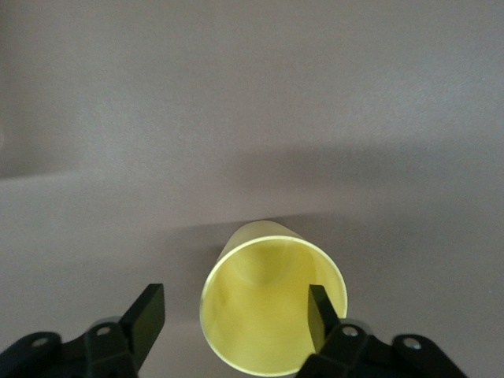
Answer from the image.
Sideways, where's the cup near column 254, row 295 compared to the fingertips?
Right: 1.0 centimetres.
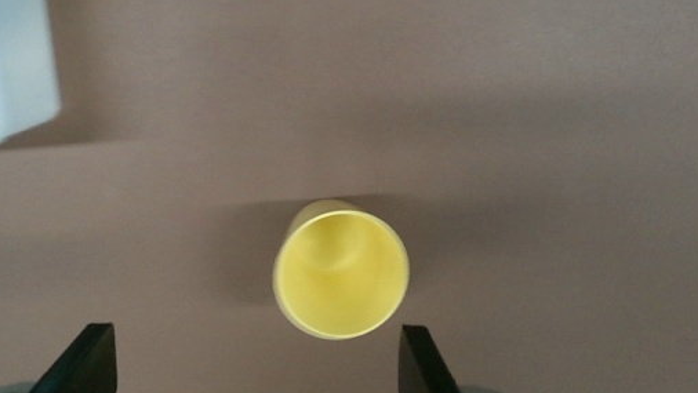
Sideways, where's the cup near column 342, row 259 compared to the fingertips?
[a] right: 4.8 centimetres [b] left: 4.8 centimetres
[a] right: 4.8 centimetres
